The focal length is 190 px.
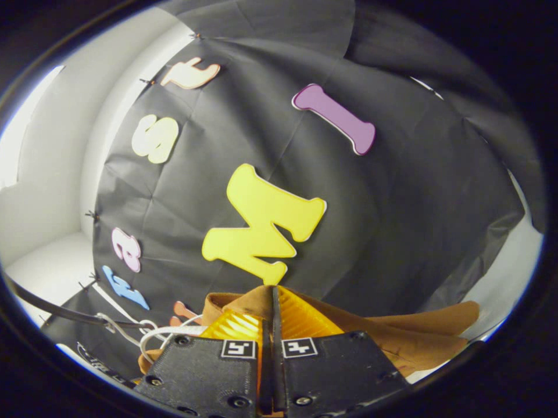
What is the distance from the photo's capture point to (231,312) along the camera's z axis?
9.5 centimetres

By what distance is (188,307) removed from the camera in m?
0.580

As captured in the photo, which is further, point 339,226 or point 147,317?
point 147,317

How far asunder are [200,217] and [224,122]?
0.344 meters

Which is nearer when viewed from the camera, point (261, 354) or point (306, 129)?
point (261, 354)

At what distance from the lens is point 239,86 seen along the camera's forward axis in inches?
18.80

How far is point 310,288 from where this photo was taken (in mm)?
535

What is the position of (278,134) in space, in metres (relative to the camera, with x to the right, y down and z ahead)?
(0.000, -0.238, 0.489)

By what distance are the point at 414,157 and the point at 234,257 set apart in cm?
68.7

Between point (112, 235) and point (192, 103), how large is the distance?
0.719 metres

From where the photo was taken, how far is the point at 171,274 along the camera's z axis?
1.852 feet

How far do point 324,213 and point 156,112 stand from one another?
746mm

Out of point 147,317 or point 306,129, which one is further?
point 147,317

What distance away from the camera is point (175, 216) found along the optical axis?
542 millimetres

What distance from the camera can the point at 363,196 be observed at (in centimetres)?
49.1

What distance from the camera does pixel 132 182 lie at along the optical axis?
55.2cm

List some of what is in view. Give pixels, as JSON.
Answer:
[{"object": "hanger hook", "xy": [155, 334]}, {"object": "rail", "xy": [50, 308]}]

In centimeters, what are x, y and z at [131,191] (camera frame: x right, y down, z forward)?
(-57.4, -8.4, 55.8)
